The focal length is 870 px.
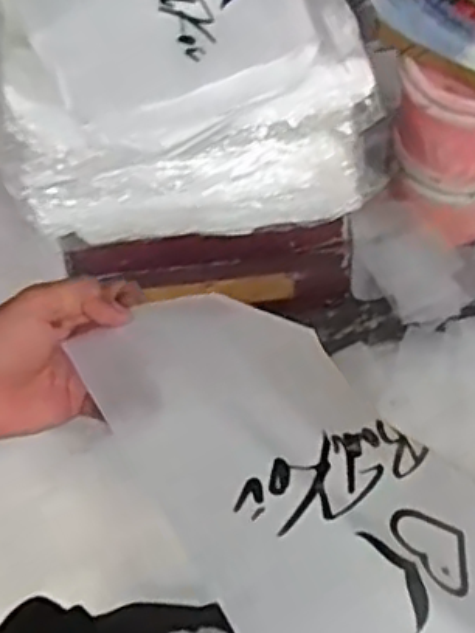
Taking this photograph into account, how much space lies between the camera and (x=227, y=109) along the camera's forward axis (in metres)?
0.98

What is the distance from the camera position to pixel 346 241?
3.960 ft

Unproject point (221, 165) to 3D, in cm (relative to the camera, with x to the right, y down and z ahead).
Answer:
(-1.9, -19.1, 108.7)

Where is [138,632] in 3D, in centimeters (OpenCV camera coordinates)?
(-8.0, 26.3, 74.9)

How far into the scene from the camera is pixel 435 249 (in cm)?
140.3

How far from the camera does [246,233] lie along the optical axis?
119.0 centimetres

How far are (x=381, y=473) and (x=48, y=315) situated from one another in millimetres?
229

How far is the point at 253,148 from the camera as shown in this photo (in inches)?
41.99

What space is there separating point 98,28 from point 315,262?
0.45 metres

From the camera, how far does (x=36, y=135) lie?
1030 mm

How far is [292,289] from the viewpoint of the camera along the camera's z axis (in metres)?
1.29

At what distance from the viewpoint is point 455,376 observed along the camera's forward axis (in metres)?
1.40

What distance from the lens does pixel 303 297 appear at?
132.1 cm

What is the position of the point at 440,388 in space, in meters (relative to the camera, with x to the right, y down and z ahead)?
(0.332, 0.117, 1.400)

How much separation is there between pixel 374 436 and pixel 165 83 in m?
0.56

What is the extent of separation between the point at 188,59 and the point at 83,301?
1.755 feet
